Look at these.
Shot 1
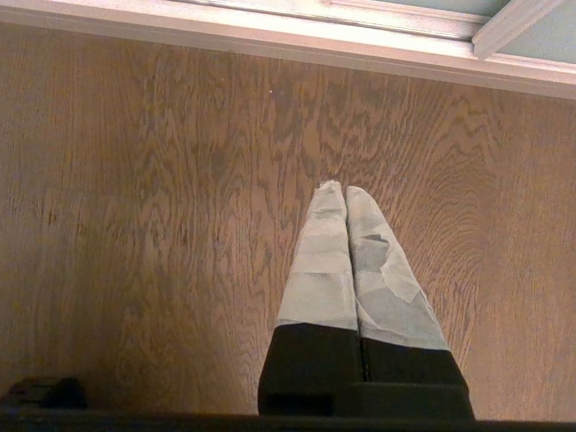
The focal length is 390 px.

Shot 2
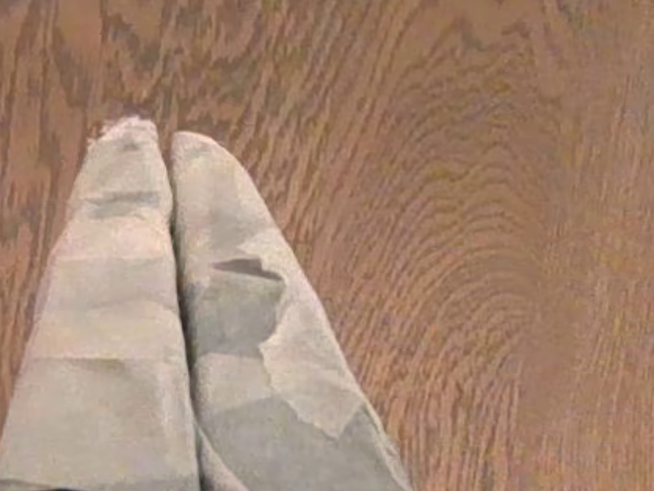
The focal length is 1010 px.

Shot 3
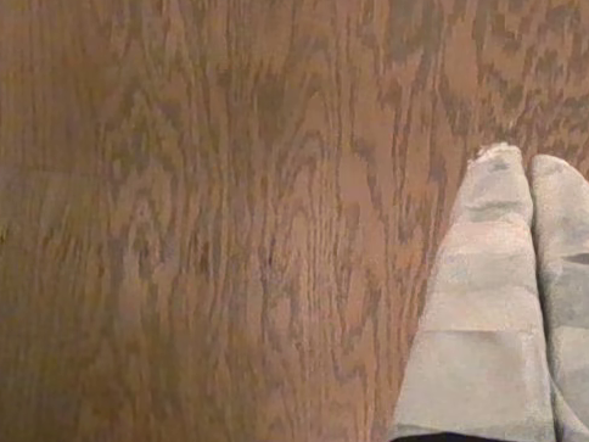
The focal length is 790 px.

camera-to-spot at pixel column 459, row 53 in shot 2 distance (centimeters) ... 58.9
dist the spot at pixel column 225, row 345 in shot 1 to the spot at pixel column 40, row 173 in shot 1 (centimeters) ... 36.2
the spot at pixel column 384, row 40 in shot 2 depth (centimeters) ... 57.7
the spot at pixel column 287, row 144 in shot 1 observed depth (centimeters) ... 55.3
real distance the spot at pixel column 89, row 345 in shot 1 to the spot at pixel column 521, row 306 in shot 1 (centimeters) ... 64.3
